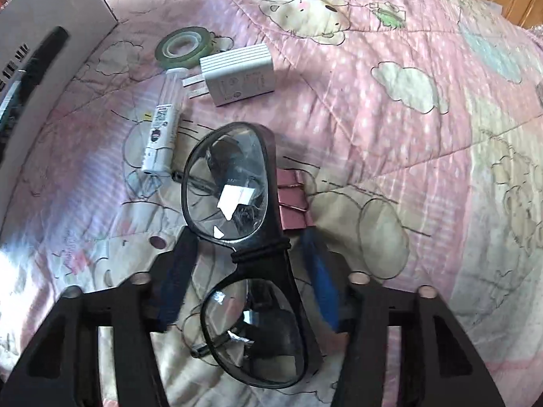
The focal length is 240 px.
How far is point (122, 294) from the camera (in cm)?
6.5
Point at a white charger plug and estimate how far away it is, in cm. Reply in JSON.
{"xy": [239, 78], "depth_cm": 13.8}
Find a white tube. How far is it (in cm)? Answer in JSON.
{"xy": [162, 134], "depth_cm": 14.5}
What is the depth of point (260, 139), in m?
0.112
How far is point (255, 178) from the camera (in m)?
0.109
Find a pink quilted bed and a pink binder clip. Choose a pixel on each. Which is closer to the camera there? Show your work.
Pink quilted bed: at (387, 31), depth ≈ 16.6 cm
Pink binder clip: at (291, 200), depth ≈ 11.9 cm
Comparison: 11.9 < 16.6
Closer: pink binder clip
